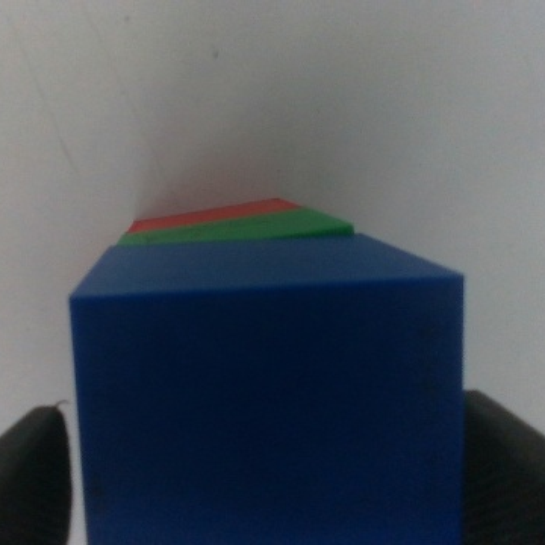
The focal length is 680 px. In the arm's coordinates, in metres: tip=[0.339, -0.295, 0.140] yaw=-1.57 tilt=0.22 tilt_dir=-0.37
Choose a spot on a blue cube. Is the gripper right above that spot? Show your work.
Blue cube: at (268, 395)
Where the gripper would land: (266, 440)
Gap right in the image ≈ -0.003 m
Gap up in the image ≈ 0.019 m
Image right, in the arm's axes = (cos(yaw), sin(yaw)) = (cos(-1.57), sin(-1.57)) = (0.001, -1.000)
Image up, in the arm's axes = (-sin(yaw), cos(yaw)) = (1.000, 0.001)
Move = gap right · image right + gap up · image up = -0.003 · (0.001, -1.000) + 0.019 · (1.000, 0.001) = (0.019, 0.003) m
New position = tip + move = (0.339, -0.295) + (0.019, 0.003) = (0.358, -0.292) m
Distance to move = √(0.019² + 0.003²) = 0.019 m
Lined up (within 0.02 m)? 0.019 < 0.02, so yes
